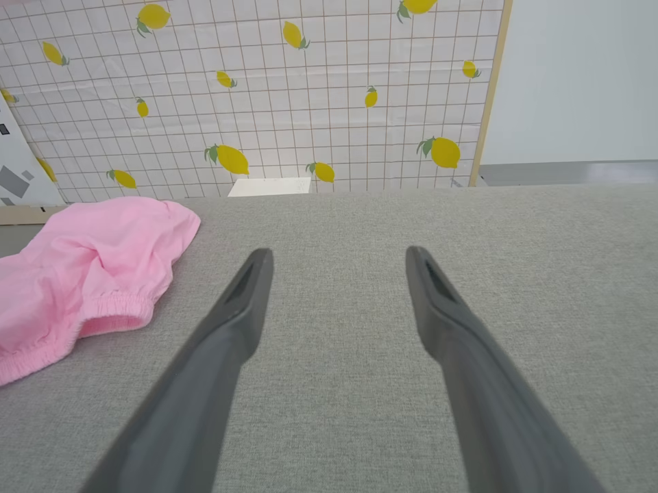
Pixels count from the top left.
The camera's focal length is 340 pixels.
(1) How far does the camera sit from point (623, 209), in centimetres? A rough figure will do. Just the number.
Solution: 37
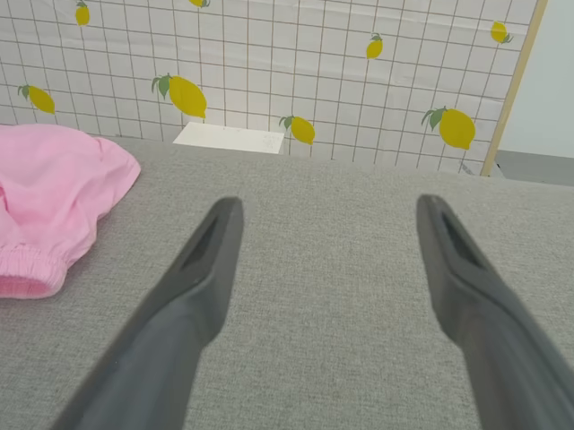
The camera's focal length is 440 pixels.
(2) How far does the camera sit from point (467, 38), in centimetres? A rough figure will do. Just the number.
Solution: 79
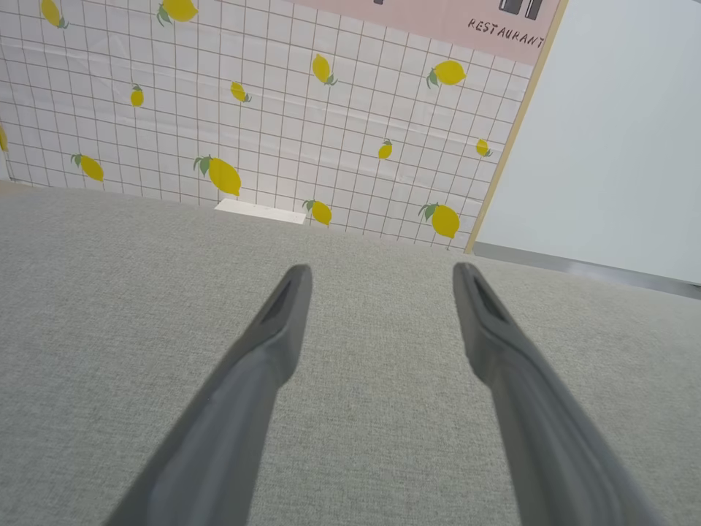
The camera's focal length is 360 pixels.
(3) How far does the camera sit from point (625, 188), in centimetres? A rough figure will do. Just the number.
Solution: 102
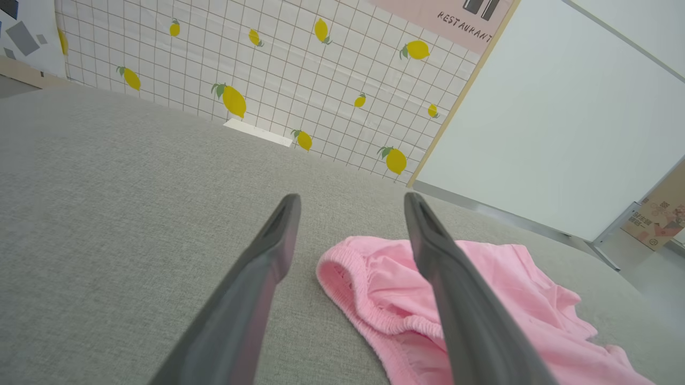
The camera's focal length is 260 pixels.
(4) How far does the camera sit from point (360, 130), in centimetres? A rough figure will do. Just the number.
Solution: 88
